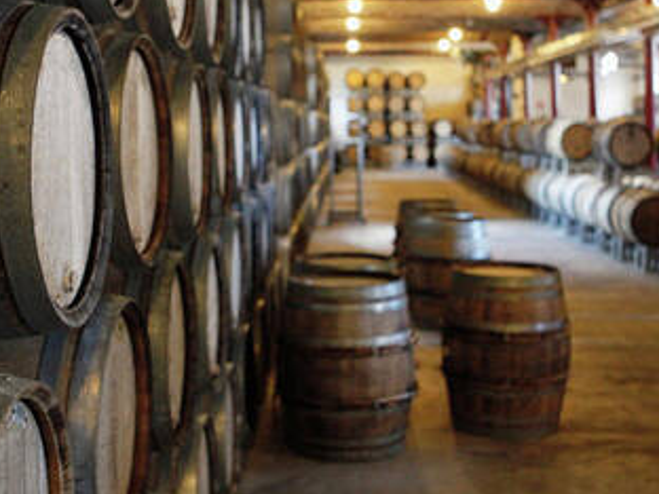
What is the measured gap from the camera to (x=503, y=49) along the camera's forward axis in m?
32.5

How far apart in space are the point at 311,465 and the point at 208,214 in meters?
2.01

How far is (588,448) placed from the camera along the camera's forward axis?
5.89 m

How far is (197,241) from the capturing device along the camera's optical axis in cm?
402

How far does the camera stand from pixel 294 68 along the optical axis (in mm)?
11040

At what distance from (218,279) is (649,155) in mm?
11293

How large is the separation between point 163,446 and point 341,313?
7.48 ft

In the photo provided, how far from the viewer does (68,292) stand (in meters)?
2.11

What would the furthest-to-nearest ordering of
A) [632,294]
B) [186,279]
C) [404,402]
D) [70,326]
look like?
[632,294], [404,402], [186,279], [70,326]

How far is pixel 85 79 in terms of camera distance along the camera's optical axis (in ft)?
7.19

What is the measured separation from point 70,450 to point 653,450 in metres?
4.48

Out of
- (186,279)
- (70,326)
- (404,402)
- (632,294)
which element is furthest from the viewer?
(632,294)

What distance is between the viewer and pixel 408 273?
28.2 feet

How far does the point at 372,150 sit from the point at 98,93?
34.6 meters

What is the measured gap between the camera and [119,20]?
2662 mm

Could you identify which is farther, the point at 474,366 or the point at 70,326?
the point at 474,366

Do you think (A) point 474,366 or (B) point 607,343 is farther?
(B) point 607,343

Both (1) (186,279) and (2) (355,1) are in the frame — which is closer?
(1) (186,279)

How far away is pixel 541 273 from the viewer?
6.19 m

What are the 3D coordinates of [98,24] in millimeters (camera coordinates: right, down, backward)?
(-598, -576, -2613)

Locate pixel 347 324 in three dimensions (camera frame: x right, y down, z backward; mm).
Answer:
(93, 400, -5333)

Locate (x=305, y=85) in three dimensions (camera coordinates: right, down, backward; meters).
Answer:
(-0.31, -2.06, -12.95)

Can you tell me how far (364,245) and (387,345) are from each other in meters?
9.68
